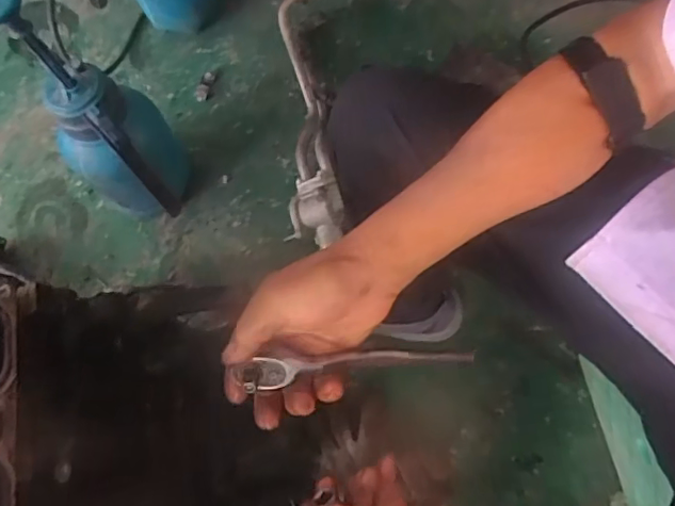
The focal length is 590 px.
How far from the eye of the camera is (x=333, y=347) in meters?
0.414

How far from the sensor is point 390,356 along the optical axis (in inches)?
16.56

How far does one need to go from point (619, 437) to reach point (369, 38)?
0.698 metres

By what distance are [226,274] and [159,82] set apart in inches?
14.86

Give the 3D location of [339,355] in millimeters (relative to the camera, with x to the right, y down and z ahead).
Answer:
(1, 70, 414)

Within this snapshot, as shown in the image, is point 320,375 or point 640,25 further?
point 320,375

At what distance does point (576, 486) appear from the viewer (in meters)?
0.766

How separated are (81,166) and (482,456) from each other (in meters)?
0.637

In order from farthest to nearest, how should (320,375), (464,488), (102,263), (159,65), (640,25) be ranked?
(159,65) → (102,263) → (464,488) → (320,375) → (640,25)

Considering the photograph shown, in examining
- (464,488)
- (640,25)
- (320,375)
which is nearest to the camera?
(640,25)

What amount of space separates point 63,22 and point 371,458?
34.42 inches

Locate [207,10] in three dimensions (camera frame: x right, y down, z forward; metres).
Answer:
(-0.217, -0.405, 0.962)

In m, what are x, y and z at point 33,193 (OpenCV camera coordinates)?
(-0.474, -0.094, 0.925)

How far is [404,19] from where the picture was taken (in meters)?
0.962

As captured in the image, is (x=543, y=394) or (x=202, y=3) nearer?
(x=543, y=394)

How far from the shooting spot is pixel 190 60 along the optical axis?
39.30 inches

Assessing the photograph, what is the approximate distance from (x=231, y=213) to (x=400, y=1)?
1.555ft

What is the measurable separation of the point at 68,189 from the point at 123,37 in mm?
305

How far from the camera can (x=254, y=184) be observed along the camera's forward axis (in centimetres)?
92.5

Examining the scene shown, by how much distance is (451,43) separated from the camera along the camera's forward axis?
1.009 metres

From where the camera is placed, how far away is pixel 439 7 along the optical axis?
0.989 m

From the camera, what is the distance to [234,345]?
14.89 inches

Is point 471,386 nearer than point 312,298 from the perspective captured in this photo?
No
